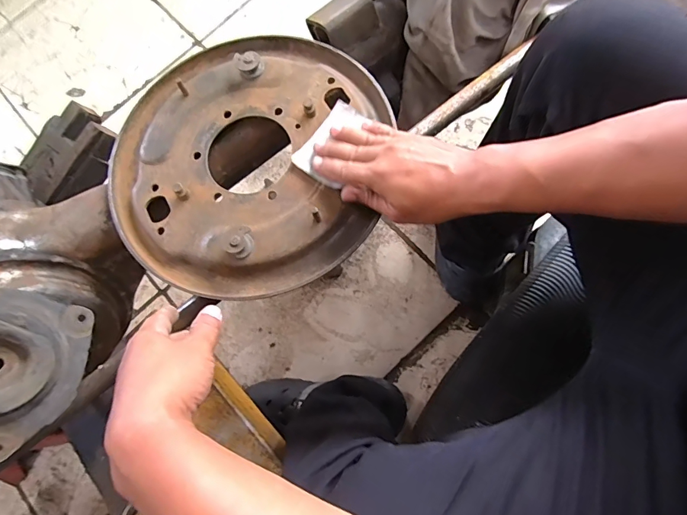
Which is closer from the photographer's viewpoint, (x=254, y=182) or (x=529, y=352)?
(x=529, y=352)

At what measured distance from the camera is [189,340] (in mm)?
306

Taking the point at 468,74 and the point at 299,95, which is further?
the point at 468,74

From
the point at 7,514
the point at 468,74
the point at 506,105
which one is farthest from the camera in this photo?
the point at 7,514

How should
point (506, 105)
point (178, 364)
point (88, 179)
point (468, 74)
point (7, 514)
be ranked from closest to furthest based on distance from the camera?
point (178, 364), point (506, 105), point (468, 74), point (88, 179), point (7, 514)

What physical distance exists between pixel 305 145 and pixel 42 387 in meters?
0.328

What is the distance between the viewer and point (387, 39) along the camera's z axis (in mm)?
493

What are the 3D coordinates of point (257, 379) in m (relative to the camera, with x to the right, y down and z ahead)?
(-0.151, 0.215, 0.722)

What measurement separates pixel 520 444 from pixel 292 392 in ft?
1.402

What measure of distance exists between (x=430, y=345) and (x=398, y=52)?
18.22 inches

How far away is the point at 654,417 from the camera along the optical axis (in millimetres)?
294

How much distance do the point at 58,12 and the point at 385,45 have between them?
86.2 cm

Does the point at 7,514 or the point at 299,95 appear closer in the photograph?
the point at 299,95

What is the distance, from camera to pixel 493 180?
31.8 cm

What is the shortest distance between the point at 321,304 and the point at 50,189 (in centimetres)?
45.7

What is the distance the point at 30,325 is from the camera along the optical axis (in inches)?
14.44

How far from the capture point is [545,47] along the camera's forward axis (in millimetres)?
348

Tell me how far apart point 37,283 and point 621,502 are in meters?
0.522

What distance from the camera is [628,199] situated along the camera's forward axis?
0.282m

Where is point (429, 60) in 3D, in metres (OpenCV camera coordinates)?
(0.102, -0.236, 0.491)

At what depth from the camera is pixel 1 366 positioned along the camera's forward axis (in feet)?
1.179

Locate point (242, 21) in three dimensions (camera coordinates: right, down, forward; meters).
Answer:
(-0.222, -0.518, 0.901)

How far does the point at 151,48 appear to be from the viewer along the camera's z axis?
0.899 meters
